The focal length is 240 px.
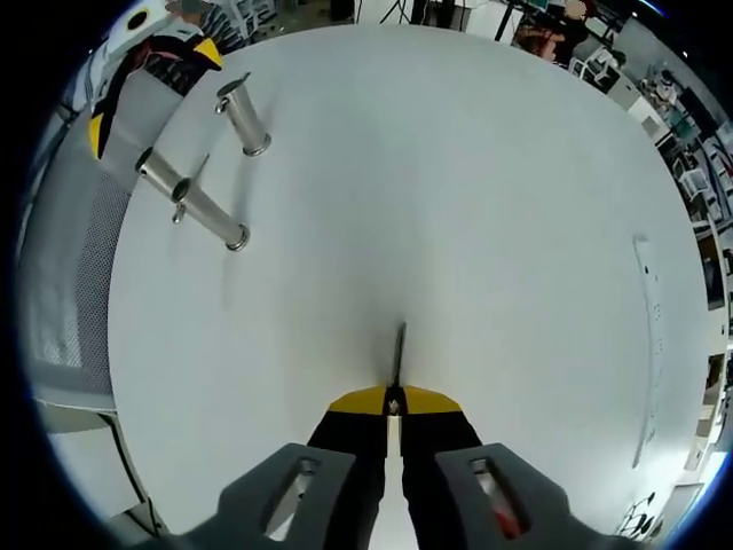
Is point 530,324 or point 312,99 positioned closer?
point 530,324

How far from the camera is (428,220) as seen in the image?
0.479 feet

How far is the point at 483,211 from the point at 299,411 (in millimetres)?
170

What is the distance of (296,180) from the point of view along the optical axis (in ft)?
0.492

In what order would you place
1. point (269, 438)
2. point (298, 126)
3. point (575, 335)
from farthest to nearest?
point (298, 126), point (575, 335), point (269, 438)

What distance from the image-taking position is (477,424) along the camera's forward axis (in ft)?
0.386

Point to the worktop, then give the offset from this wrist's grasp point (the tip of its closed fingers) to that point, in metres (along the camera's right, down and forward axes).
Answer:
(458, 207), offset (0.046, -0.110, 0.024)

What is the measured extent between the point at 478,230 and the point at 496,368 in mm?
87

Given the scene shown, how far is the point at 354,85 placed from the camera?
0.591 feet

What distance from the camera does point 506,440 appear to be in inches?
4.52

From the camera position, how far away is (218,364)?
0.392 ft

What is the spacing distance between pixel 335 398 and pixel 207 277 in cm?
11.3

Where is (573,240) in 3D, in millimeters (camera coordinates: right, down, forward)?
(154, -33, 150)

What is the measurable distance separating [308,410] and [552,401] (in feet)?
0.519

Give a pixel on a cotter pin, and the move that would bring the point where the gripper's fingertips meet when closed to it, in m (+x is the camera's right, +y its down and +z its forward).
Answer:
[397, 348], offset (0.005, -0.025, 0.002)

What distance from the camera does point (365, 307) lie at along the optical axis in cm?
13.2

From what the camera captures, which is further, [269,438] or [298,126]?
[298,126]

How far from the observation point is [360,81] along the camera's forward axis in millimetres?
182

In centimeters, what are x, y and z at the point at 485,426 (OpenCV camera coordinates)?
(6.2, 8.8, 11.7)
